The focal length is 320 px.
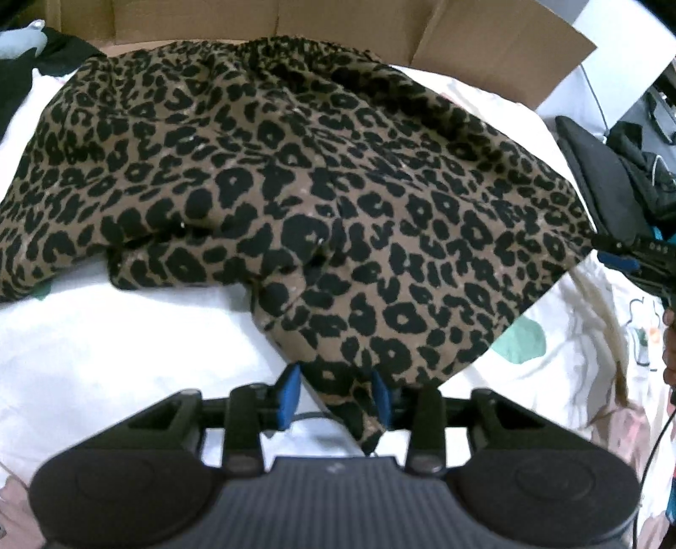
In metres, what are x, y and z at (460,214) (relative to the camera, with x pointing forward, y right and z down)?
(0.217, 0.093, -0.058)

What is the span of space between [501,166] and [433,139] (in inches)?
2.99

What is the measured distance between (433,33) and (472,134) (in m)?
0.301

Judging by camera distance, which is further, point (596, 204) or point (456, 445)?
point (596, 204)

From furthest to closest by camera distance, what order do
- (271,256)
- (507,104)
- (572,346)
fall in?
(507,104)
(572,346)
(271,256)

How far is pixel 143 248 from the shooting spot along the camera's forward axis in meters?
0.151

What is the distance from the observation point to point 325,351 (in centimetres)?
15.6

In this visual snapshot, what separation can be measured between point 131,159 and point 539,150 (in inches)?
17.37

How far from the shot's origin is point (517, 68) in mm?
350

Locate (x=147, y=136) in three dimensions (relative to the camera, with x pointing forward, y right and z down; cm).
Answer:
(16.2, -12.9, -10.5)

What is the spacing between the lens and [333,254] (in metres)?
0.173

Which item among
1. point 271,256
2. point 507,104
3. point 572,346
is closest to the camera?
point 271,256

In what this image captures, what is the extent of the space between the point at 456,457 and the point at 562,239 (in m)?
0.230

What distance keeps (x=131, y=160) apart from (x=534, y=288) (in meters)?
0.323

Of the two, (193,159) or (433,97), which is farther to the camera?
(433,97)

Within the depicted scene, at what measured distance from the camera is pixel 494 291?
21.0 centimetres

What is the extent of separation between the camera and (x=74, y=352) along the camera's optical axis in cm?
13.9

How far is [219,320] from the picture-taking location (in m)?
0.171

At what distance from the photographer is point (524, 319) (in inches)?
8.63

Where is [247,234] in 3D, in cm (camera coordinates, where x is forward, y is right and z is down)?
(15.1, -4.6, -2.9)

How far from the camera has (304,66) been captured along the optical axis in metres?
0.254

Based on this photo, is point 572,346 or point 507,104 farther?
point 507,104

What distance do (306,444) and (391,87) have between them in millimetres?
313
